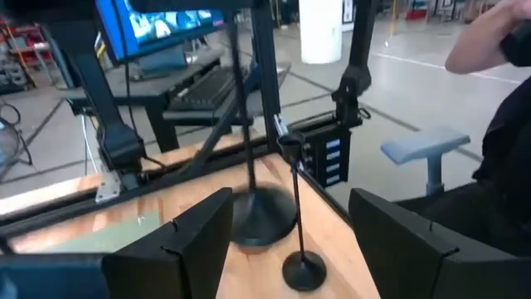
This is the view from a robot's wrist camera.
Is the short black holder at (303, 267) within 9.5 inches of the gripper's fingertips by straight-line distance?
no
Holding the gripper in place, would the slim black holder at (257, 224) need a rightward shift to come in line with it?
yes
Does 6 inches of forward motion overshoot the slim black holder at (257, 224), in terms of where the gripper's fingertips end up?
no
